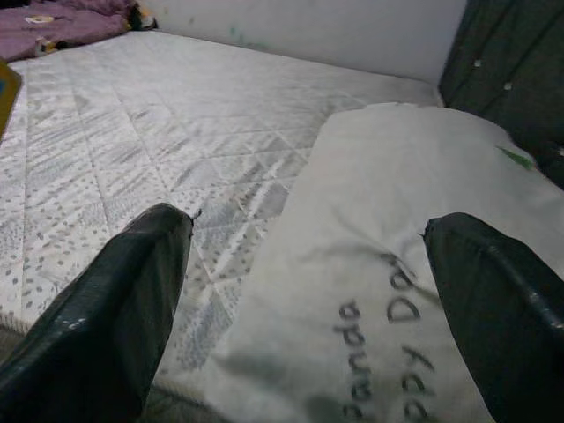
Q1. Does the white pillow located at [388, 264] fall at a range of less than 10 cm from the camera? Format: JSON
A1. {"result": false}

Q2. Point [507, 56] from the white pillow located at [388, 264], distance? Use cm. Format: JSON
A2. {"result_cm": 63.3}

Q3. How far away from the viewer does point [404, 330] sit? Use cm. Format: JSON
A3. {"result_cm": 25.7}

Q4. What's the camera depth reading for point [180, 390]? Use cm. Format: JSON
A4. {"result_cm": 33.1}

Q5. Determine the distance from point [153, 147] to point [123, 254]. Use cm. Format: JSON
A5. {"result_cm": 67.3}

